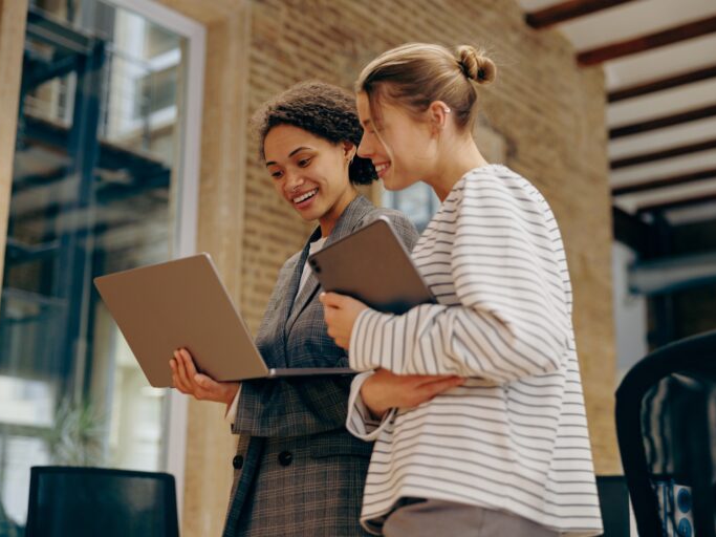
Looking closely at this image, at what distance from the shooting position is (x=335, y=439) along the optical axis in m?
1.79

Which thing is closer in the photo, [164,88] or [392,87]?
[392,87]

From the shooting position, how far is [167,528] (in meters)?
2.96

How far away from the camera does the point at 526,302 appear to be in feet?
4.59

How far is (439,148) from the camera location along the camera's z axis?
162cm

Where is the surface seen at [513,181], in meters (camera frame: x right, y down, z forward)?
(0.24, -0.13, 1.54)

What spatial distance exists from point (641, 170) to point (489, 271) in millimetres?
10110

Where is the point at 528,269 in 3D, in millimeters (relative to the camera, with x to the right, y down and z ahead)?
(247, 1, 1422)

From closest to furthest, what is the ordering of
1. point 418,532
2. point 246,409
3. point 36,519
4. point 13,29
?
point 418,532 → point 246,409 → point 36,519 → point 13,29

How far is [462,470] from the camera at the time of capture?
137cm

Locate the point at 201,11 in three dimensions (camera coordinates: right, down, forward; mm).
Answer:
(-780, -1285, 4906)

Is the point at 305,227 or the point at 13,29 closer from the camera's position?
the point at 13,29

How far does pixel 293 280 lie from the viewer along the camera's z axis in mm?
2050

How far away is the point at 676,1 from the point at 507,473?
6759 millimetres

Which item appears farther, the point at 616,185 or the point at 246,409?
the point at 616,185

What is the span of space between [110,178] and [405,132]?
136 inches

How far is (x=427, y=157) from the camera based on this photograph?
5.29 feet

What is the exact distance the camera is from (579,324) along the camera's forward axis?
746 centimetres

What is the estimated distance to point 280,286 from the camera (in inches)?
82.9

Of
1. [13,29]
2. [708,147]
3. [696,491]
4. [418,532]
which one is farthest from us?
[708,147]

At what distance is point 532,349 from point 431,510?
10.5 inches

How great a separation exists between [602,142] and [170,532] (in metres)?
6.45

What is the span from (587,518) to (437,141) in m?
0.64
